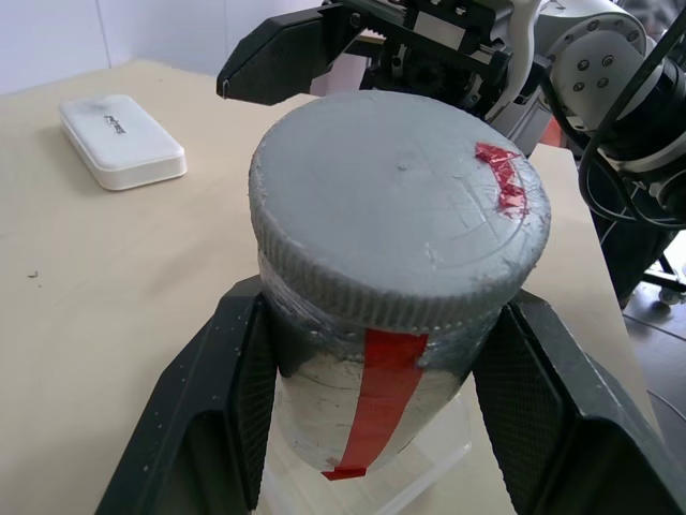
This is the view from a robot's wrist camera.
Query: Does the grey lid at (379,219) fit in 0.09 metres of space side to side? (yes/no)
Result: yes
